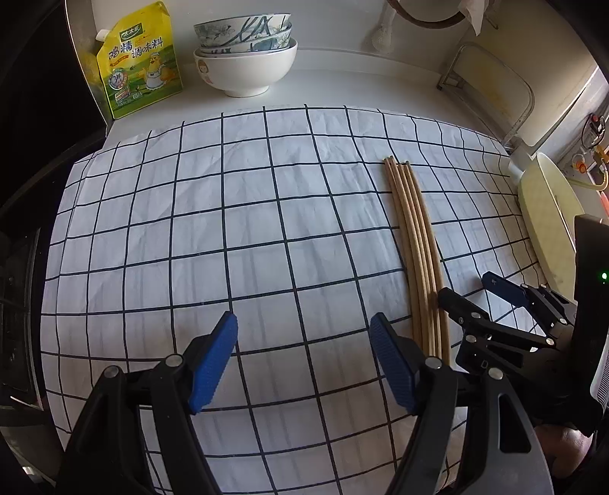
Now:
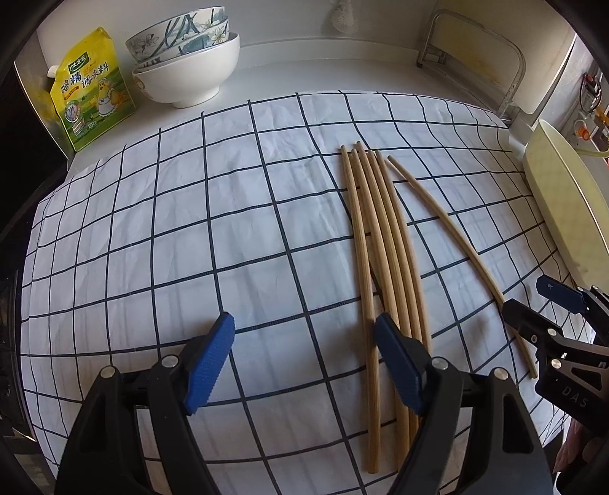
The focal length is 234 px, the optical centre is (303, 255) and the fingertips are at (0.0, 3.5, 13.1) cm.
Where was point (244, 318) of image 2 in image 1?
[309, 279]
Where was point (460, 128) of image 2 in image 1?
[469, 153]
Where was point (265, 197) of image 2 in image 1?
[323, 189]
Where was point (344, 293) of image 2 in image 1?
[383, 268]
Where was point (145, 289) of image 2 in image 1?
[217, 251]
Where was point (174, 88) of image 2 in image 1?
[235, 79]
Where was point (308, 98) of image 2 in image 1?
[354, 113]
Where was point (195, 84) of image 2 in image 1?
[254, 79]
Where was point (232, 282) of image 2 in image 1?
[301, 251]
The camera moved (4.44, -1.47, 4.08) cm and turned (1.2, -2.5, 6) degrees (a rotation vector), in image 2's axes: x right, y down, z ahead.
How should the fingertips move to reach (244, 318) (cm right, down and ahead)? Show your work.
In image 1: (309, 279)
Lens distortion: small
Without the rotation = (309, 279) rotated by (-1.2, 2.5, -6) degrees = (322, 283)
Shift in x = 322 - 244 = 78 px
Pixels from centre = 322 - 303 = 19 px
Depth = (focal length * move right - pixels from centre * move ahead) / shift = (234 * 4.44 - 19 * 4.08) / 78 = (1038.96 - 77.52) / 78 = 961.44 / 78 = 12.3 cm
Right of the camera ≈ -3.3 cm
Down from the camera ≈ 3.5 cm
From the fingertips = (right, down, depth) - fingertips = (-3.3, 3.5, 12.3) - (0.0, 3.5, 13.1) = (-3.3, 0.0, -0.8) cm
Between the fingers? maybe
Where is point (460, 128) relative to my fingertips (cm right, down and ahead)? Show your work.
In image 1: (469, 153)
Lens distortion: too large to triangulate
Depth ≈ 19.5 cm
Right of the camera ≈ 18.2 cm
Down from the camera ≈ -14.8 cm
From the fingertips = (right, down, depth) - fingertips = (18.2, -14.8, 19.5) - (0.0, 3.5, 13.1) = (18.2, -18.3, 6.4) cm
Between the fingers? no
